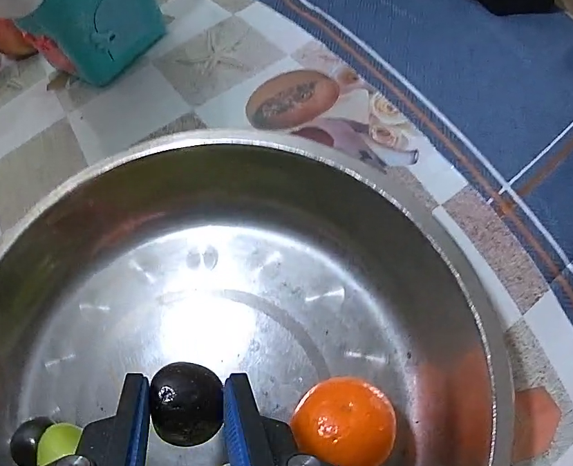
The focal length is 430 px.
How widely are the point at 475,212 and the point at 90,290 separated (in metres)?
0.184

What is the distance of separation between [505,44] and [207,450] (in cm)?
28.6

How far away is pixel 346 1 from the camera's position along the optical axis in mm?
258

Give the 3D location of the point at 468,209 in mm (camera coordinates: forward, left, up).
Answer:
(185, -85, 12)

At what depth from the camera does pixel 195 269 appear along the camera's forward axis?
0.185 m

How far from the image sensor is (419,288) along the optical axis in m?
0.155

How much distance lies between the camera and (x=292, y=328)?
0.171 metres

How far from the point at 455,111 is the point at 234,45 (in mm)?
136

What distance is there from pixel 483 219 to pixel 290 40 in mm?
150

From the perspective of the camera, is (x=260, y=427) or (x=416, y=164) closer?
(x=260, y=427)

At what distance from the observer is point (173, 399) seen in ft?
0.360

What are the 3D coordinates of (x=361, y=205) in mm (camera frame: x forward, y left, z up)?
(164, -30, 11)

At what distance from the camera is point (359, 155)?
0.202 metres

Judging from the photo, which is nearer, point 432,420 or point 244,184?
point 432,420

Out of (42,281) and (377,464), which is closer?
(377,464)

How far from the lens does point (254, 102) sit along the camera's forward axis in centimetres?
22.4

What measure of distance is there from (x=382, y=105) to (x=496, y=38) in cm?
11.3

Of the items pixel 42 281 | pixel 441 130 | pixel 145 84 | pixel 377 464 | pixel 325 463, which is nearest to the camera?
pixel 325 463

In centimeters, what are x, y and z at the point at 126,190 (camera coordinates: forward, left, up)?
(18.1, 7.1, 2.0)

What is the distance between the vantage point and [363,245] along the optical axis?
0.171 m

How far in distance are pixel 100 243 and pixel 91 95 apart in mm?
119

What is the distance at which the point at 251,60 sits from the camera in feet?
0.783

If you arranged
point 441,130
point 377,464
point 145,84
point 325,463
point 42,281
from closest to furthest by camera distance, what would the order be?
point 325,463 < point 377,464 < point 42,281 < point 441,130 < point 145,84
